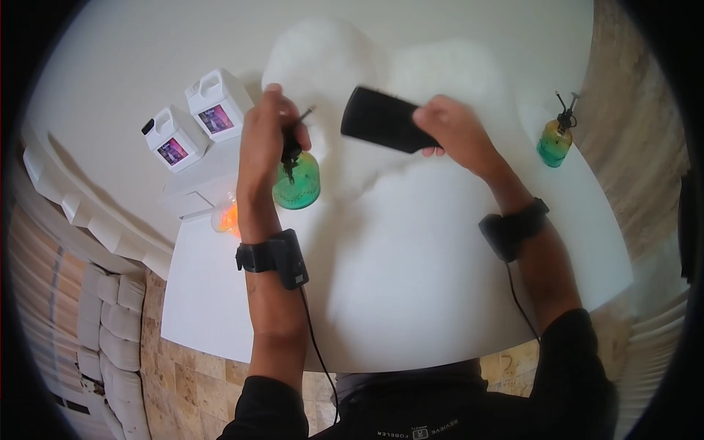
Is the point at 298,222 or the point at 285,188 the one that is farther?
the point at 298,222

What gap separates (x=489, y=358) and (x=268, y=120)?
3.876 feet

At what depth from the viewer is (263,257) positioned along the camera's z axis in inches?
9.97

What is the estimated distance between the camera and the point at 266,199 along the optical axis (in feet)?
0.81

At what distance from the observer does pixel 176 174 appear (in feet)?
1.53

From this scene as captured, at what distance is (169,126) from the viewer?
0.35m

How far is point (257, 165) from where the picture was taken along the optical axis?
21.6cm

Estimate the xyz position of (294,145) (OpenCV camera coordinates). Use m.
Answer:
(-0.076, -0.105, 0.271)

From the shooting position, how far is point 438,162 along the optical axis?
0.42m

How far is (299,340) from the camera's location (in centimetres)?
26.9

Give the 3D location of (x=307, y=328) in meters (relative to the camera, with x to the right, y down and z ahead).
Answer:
(-0.062, 0.139, 0.279)

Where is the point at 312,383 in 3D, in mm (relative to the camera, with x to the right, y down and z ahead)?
(-198, 763, 885)

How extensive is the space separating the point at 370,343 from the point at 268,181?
10.62 inches

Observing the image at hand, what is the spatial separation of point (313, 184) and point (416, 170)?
22.6 cm

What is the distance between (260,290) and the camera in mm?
257

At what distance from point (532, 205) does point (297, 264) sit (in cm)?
31.0

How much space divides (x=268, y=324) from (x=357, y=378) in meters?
0.33

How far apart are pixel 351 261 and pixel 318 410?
972 mm

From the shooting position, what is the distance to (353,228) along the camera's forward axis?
40.4cm
